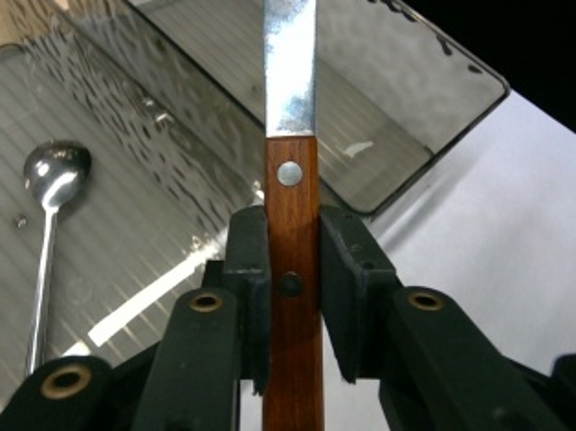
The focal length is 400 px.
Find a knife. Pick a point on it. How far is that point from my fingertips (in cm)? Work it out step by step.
Where the fingertips would meet: pixel (292, 237), depth ≈ 11.4 cm
Knife: pixel (294, 389), depth ≈ 8.9 cm
Forward = object depth − fingertip depth = 8.9 − 11.4 = -2.5 cm
Right of the fingertips ≈ -0.2 cm
Down from the fingertips ≈ 3.3 cm
Straight-line distance = √(forward² + right² + down²) = √((-2.5)² + (-0.2)² + 3.3²) = 4.1 cm
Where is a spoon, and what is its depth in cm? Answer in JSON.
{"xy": [57, 165], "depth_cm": 23.5}
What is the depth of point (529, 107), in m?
0.354
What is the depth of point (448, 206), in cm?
28.6
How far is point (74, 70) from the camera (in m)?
0.239
